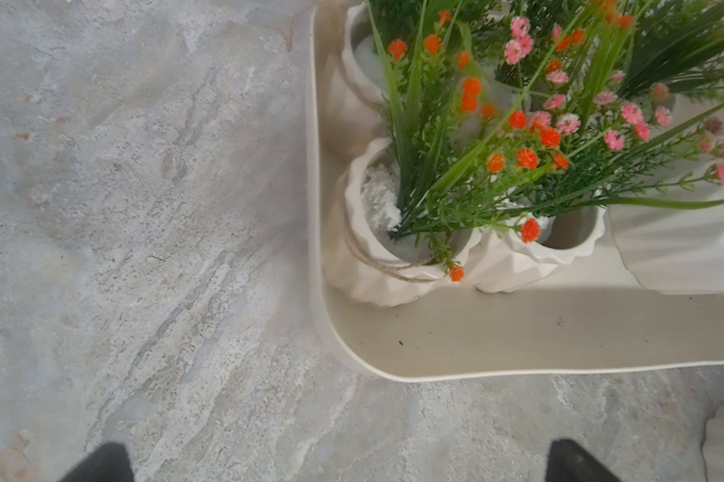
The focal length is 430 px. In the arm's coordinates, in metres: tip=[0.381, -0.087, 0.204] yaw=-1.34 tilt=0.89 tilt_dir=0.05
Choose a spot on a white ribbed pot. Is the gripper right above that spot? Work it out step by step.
White ribbed pot: at (379, 279)
Going straight down, the gripper lands at: (275, 426)
Error right in the image: about 0.050 m
Error up in the image: about 0.073 m
Image right, in the arm's axes = (cos(yaw), sin(yaw)) = (cos(-1.34), sin(-1.34)) = (0.229, -0.973)
Image up, in the arm's axes = (-sin(yaw), cos(yaw)) = (0.973, 0.229)
Move = error right * image right + error up * image up = 0.050 * (0.229, -0.973) + 0.073 * (0.973, 0.229) = (0.082, -0.032) m
Goal = tip + move = (0.381, -0.087) + (0.082, -0.032) = (0.463, -0.119) m
Distance to move = sqrt(0.082^2 + (-0.032)^2) = 0.088 m
Lined up (within 0.02 m)? 0.088 >= 0.02, so no
